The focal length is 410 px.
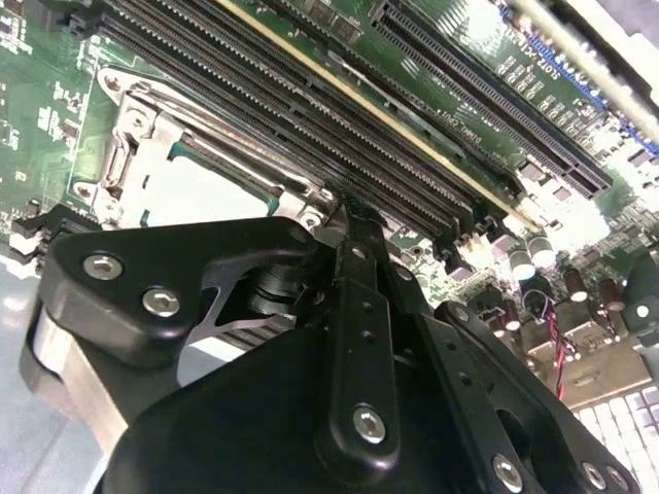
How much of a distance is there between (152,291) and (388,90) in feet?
0.298

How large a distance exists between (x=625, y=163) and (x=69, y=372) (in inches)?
6.32

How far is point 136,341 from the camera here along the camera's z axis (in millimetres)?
65

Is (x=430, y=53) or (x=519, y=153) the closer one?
(x=430, y=53)

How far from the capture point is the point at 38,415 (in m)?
0.170

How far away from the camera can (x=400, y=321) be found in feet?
0.336

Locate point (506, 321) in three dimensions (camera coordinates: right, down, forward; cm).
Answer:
(7.7, 3.3, 17.5)

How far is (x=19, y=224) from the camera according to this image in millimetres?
165

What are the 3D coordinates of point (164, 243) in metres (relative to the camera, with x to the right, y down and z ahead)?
(-0.033, 0.000, 0.082)

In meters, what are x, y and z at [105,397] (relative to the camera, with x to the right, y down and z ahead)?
(-0.035, 0.024, 0.063)

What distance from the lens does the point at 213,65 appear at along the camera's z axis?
12.4 cm

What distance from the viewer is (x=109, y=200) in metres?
0.162

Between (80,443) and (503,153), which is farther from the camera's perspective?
(80,443)

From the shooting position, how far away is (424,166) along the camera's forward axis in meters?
0.137

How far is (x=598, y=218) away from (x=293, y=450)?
0.139m

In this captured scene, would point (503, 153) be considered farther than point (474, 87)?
Yes

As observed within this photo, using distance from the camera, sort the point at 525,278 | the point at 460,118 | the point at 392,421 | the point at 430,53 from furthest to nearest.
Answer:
the point at 525,278 > the point at 460,118 > the point at 430,53 > the point at 392,421

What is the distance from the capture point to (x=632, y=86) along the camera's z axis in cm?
5.1

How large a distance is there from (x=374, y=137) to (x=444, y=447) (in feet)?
0.308

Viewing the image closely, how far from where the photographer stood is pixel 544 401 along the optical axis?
0.091 metres

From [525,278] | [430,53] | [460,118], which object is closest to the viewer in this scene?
[430,53]

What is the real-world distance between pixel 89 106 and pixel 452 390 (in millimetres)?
147

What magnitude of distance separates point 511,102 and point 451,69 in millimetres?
20
